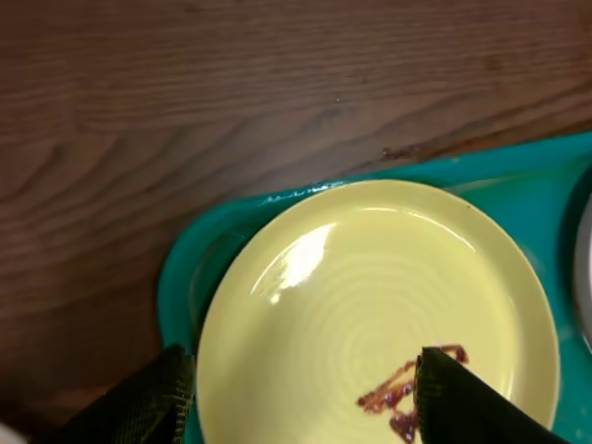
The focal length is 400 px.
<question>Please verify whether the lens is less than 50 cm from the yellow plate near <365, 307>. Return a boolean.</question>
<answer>True</answer>
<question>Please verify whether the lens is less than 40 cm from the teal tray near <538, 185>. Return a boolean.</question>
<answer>True</answer>
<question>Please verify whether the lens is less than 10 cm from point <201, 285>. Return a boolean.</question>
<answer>False</answer>
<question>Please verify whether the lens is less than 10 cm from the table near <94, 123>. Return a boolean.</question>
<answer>False</answer>
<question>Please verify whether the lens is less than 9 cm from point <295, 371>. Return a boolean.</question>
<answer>False</answer>
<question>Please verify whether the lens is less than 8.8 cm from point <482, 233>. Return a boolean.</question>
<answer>False</answer>
